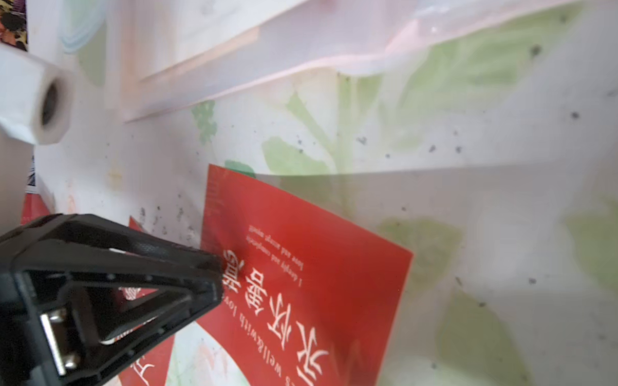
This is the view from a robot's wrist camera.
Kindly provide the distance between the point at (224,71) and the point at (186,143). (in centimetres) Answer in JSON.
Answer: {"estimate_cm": 6.7}
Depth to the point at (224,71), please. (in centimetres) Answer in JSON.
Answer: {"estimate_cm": 16.0}
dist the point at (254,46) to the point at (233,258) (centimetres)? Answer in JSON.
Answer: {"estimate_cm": 9.7}
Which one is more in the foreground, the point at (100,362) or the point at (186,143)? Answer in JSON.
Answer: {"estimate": "point at (100,362)"}
